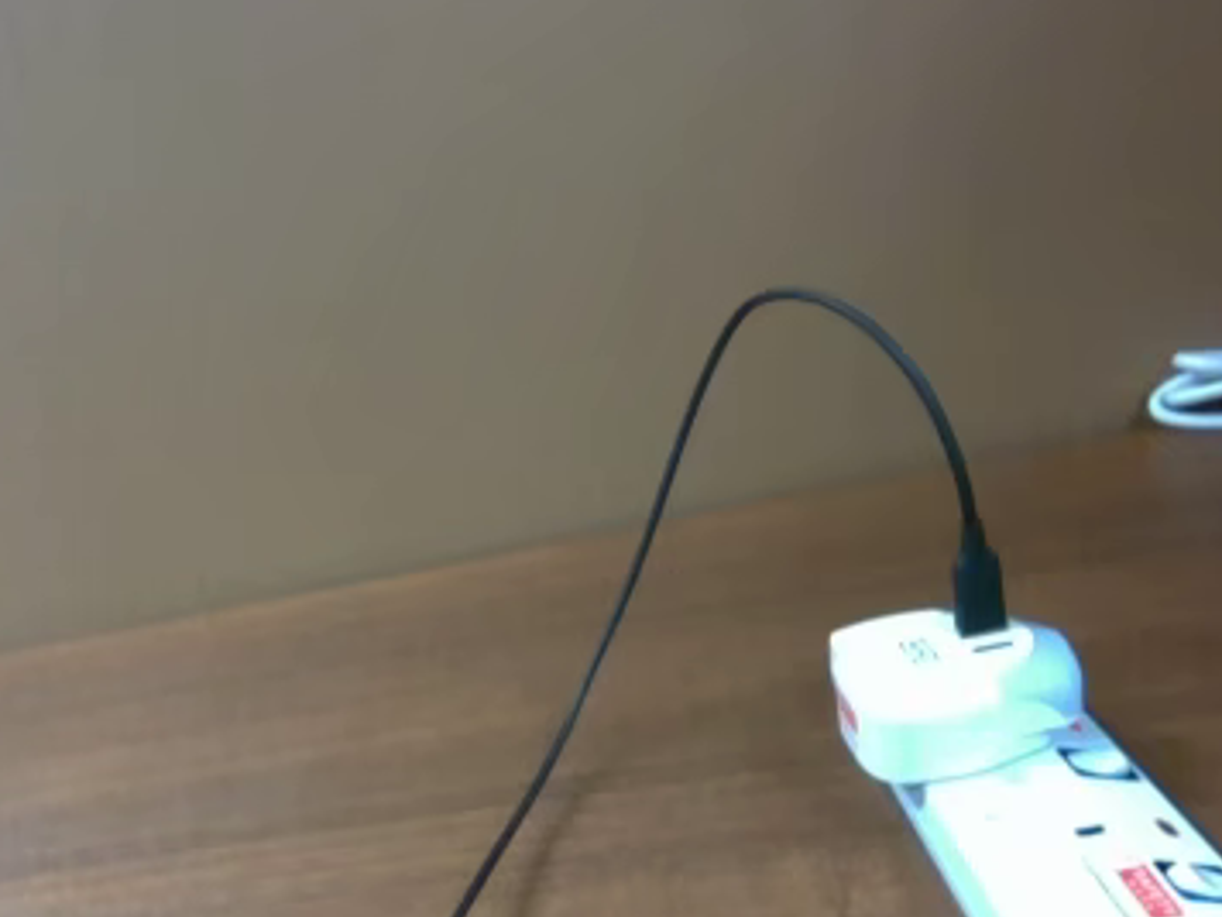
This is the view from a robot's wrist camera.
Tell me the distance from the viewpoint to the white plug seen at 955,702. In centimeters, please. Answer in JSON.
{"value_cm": 33}
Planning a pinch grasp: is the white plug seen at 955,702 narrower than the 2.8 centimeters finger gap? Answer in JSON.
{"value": false}
